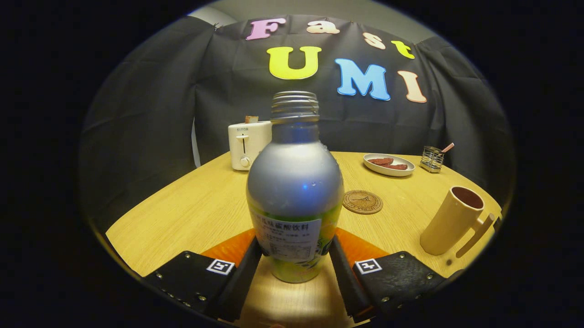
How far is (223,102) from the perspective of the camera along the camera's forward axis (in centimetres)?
64.8

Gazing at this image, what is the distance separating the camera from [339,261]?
0.084 metres

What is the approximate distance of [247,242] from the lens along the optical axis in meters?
0.108

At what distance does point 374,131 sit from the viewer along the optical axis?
70.1 cm

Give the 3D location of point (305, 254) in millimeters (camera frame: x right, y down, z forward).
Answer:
(6, 70, 91)

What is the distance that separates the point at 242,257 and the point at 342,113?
29.82 inches

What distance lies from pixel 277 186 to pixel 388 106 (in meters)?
0.872

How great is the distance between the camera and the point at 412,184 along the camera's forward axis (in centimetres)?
32.0

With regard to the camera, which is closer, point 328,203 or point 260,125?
point 328,203

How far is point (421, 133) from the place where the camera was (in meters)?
0.681

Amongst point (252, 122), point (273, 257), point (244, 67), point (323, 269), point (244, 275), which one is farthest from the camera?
point (244, 67)

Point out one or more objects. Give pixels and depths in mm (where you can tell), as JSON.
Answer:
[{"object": "small wire holder", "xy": [432, 158]}, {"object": "white plate", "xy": [372, 166], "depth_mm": 420}, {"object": "round brown coaster", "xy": [362, 202], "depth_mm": 254}, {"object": "white toaster", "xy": [248, 145], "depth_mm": 378}, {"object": "wooden table", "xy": [191, 214], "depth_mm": 219}, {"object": "tan cup", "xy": [451, 221]}]

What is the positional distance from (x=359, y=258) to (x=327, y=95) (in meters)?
0.757

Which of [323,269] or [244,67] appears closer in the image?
[323,269]

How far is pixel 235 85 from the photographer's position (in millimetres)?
616

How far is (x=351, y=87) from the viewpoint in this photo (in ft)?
2.045

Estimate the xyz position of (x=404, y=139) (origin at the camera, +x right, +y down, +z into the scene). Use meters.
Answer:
(0.641, -0.207, 0.706)
